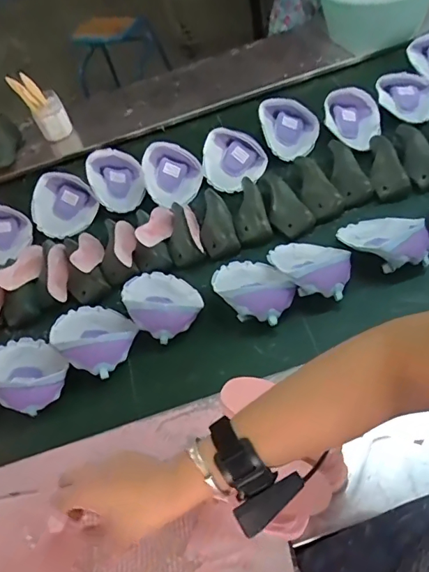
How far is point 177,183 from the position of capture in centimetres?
110.2

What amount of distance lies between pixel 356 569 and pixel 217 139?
0.889m

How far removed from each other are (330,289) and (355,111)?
0.547 m

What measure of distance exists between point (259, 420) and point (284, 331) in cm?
36.8

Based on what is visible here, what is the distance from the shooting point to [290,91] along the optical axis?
4.179 ft

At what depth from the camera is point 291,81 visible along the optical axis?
1287mm

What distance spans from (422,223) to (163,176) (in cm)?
56.8

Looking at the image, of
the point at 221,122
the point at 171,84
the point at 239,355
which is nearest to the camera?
the point at 239,355

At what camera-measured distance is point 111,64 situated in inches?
105.39

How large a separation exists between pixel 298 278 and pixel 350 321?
117 mm

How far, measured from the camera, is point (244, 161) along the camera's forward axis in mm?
1085

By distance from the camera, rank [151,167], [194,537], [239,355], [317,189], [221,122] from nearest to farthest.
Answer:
[194,537]
[239,355]
[317,189]
[151,167]
[221,122]

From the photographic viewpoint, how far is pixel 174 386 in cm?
77.3

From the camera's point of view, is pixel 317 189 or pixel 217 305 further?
pixel 317 189

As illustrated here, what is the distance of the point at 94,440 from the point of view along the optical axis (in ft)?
2.258

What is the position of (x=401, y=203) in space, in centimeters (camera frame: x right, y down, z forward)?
(36.9, -15.9, 91.3)

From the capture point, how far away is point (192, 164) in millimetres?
1097

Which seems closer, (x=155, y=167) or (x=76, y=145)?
(x=155, y=167)

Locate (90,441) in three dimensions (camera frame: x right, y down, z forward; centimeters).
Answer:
(-18.9, 23.8, 68.8)

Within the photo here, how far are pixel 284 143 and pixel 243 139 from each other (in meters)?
0.095

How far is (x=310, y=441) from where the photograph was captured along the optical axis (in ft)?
1.320

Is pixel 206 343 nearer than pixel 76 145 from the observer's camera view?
Yes

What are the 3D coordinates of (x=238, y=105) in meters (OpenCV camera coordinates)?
(0.064, -0.444, 1.219)
